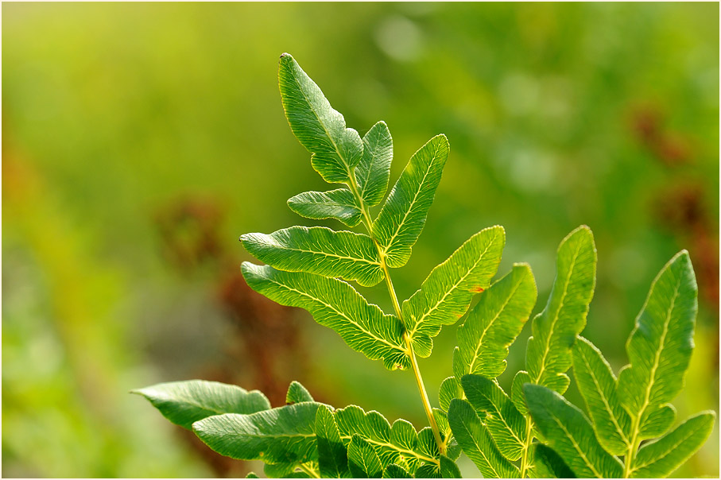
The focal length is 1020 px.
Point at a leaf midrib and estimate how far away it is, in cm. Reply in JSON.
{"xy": [557, 314], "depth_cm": 23.2}
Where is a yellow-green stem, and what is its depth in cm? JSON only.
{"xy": [401, 317], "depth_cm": 25.6}
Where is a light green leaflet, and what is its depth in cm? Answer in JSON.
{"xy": [660, 349], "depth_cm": 22.0}
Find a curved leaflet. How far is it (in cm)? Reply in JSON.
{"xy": [334, 311], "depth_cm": 25.3}
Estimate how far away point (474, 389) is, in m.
0.240
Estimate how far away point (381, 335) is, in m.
0.256
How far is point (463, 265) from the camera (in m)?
0.246
